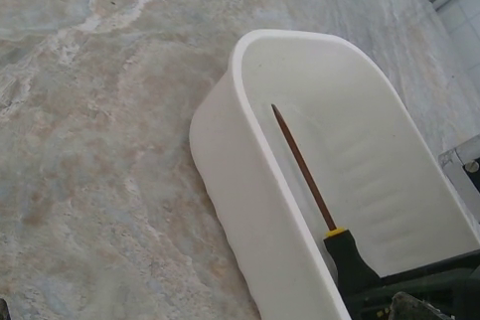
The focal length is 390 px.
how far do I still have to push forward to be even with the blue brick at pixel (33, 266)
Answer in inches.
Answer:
No blue brick in view.
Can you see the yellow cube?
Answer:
No.
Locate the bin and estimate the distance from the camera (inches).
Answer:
(274, 272), 7.5 inches
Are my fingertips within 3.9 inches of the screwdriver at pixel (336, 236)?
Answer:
No.
